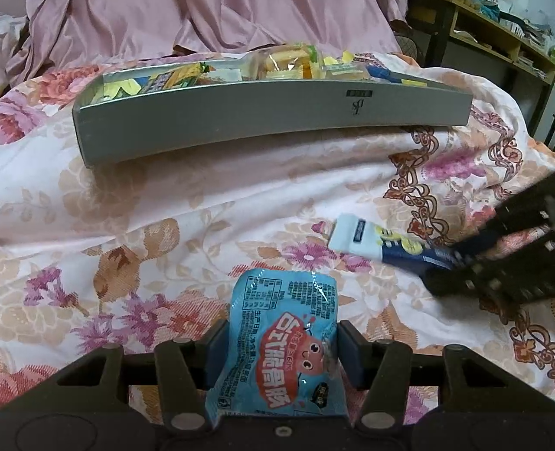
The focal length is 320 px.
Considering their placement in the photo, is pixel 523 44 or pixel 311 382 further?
pixel 523 44

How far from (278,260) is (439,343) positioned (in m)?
0.124

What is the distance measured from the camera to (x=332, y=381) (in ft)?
0.399

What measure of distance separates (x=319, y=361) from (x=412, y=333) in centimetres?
9.2

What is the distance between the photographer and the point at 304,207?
0.854ft

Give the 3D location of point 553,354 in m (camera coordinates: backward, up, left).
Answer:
(-0.167, -0.095, -0.215)

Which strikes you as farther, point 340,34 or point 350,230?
point 340,34

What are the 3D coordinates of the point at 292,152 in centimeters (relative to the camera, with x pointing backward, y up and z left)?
(-23.7, 5.4, -1.1)

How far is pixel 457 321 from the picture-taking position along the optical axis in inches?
7.65

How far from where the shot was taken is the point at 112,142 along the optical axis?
6.07 inches

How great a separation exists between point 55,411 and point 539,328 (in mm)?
300

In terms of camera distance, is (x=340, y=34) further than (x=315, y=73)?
Yes

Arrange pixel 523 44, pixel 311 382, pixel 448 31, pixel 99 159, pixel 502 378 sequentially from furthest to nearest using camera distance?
pixel 523 44 > pixel 448 31 > pixel 99 159 > pixel 311 382 > pixel 502 378

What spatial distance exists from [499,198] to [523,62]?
1512 millimetres

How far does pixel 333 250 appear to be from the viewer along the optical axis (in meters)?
0.236

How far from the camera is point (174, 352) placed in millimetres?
88

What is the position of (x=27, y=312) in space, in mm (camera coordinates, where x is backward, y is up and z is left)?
(-153, -50, 157)

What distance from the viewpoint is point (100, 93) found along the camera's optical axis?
0.986ft

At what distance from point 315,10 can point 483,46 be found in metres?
0.829

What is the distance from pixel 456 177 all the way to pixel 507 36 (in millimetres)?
1441

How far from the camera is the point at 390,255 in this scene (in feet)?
0.735

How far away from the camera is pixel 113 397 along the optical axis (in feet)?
0.197

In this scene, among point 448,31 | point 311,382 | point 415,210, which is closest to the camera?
point 311,382
